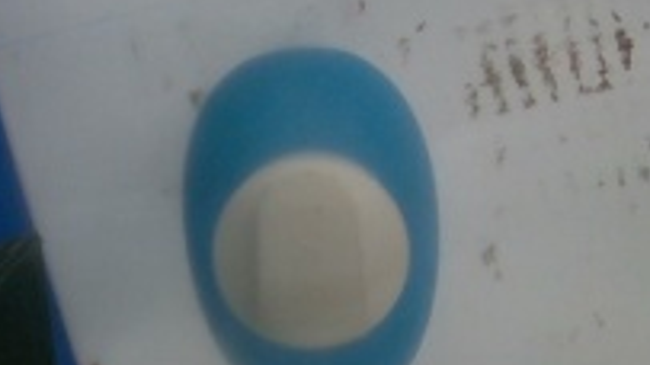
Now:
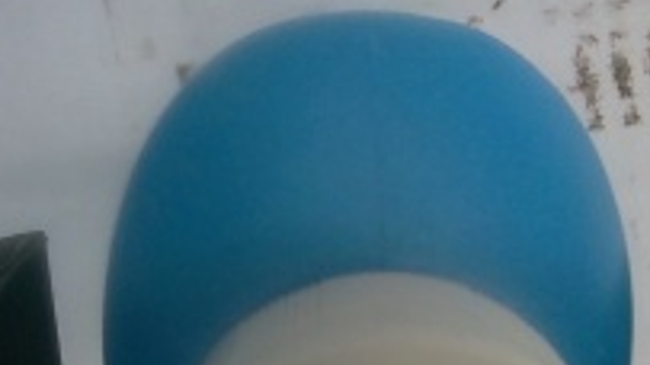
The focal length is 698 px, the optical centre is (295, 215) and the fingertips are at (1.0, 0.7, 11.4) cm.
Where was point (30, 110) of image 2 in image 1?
[83, 135]
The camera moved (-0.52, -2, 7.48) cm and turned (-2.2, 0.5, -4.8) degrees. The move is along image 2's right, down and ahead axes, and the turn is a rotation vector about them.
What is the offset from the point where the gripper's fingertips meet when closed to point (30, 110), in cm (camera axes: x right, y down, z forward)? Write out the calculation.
Match in image 1: (83, 135)
Lens distortion: small
With the camera's turn undone = (83, 135) rotated by (2.2, -0.5, 4.8) degrees = (84, 90)
Shift in x = 84 - 30 = 54 px
Pixels from centre = 84 - 295 = -211 px
Depth = (focal length · move right - pixels from centre · move ahead) / shift = (698 · (-0.52) - (-211) · 7.48) / 54 = (-362.96 - (-1578.28)) / 54 = 1215.32 / 54 = 22.5 cm
Right of the camera = (x - centre x) · depth / focal length = (30 - 295) · 22.5 / 698 = -8.5 cm
Down from the camera = (y - centre y) · depth / focal length = (110 - 215) · 22.5 / 698 = -3.4 cm
From the fingertips = (right, down, depth) - fingertips = (-8.5, -3.4, 22.5) - (1.0, 0.7, 11.4) = (-9.5, -4.1, 11.1) cm
Would the fingertips close on that exact spot? no
